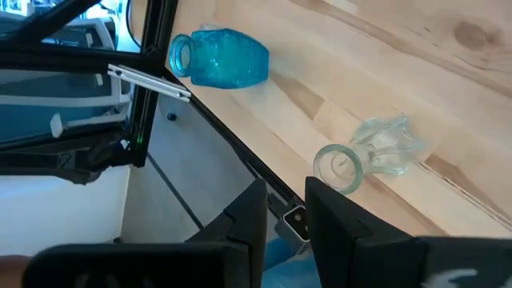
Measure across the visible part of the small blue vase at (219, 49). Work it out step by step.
Real span ≈ 6.5 cm
Endpoints: (219, 29), (219, 87)
Span in pixels = 87 - 29 = 58 px
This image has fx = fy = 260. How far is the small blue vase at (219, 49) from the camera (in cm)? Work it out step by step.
Distance from the camera = focal length · real span / span in pixels = 260 · 6.5 / 58 = 29.1 cm
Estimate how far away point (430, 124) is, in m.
0.250
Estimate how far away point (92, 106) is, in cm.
161.9
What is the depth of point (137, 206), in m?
3.000
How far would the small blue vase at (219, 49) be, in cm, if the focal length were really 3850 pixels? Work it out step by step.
Distance from the camera = focal length · real span / span in pixels = 3850 · 6.5 / 58 = 431.5 cm
